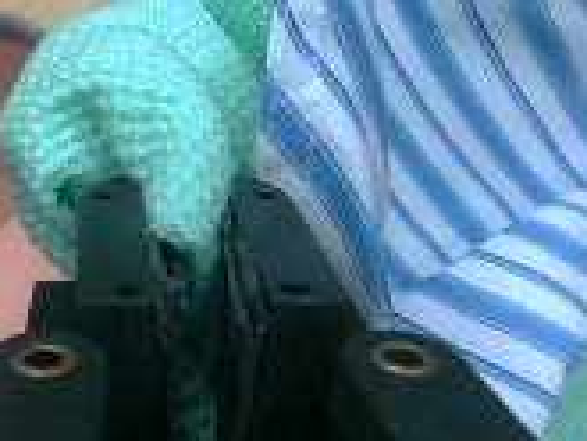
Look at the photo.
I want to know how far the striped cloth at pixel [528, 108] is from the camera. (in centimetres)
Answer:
12.4cm
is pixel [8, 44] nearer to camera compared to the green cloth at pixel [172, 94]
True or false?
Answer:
false
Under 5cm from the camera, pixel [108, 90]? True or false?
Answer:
false
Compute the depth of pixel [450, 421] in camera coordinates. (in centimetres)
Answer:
6.7cm
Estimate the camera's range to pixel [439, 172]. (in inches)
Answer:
4.7in
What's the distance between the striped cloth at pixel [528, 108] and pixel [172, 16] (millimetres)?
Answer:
54mm
